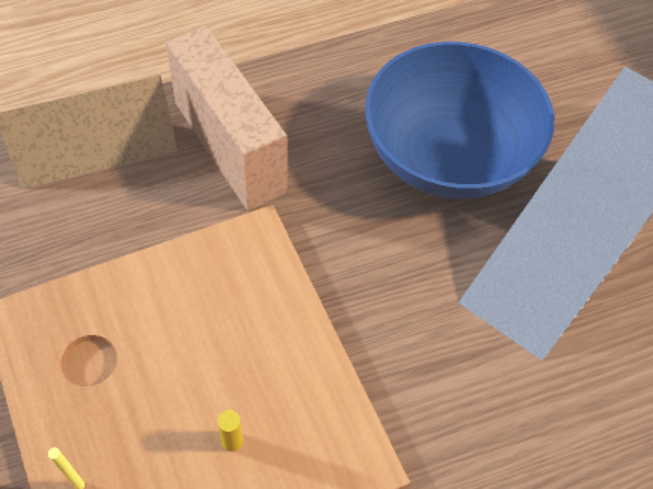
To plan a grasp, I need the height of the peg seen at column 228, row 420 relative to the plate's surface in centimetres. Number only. 4
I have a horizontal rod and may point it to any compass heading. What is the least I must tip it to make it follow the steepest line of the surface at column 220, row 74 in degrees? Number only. 0
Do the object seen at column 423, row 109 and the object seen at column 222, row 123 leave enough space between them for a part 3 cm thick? yes
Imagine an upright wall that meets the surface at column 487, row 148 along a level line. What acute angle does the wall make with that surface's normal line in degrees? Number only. 8
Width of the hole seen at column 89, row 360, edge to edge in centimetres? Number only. 4
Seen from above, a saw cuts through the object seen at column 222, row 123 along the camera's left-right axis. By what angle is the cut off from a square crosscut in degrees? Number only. 36
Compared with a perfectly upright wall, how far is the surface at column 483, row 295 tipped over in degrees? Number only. 56
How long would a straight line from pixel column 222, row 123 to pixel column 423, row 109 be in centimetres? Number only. 17
